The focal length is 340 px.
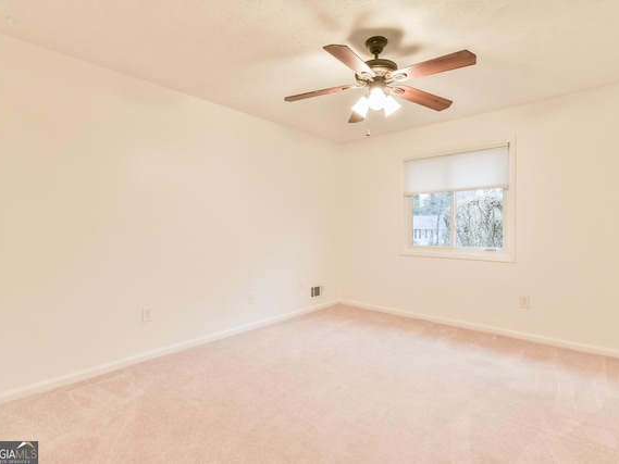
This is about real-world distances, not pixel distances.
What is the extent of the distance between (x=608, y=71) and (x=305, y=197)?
3.22 metres

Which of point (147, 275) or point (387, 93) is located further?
point (147, 275)

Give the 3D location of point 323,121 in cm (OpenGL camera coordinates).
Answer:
(17, 131, -403)

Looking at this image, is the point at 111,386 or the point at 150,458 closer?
the point at 150,458

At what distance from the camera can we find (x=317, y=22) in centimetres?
209

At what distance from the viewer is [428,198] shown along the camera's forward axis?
4.38 meters

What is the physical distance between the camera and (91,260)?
274cm

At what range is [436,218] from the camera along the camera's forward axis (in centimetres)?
432

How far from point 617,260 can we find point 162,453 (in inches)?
150

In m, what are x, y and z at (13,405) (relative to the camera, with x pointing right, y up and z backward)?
(-1.93, -1.14, -2.28)

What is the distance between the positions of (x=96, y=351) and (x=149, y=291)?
23.4 inches

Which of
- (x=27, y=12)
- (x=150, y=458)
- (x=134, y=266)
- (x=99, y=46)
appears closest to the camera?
(x=150, y=458)

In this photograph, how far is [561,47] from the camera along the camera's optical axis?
235 centimetres

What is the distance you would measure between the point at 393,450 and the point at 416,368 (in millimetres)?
1091

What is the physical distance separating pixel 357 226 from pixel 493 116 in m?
2.17

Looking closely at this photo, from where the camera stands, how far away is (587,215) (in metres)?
3.11

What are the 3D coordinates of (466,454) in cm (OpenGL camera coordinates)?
(81, -116, -175)

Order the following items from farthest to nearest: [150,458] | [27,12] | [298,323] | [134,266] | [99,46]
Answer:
[298,323] → [134,266] → [99,46] → [27,12] → [150,458]

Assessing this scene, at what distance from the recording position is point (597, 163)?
3050 millimetres

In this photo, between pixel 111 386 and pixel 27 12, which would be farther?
pixel 111 386

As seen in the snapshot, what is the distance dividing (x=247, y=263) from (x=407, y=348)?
191 cm

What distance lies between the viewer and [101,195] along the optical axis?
9.16 feet

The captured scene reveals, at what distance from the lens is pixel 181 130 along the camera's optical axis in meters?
3.28
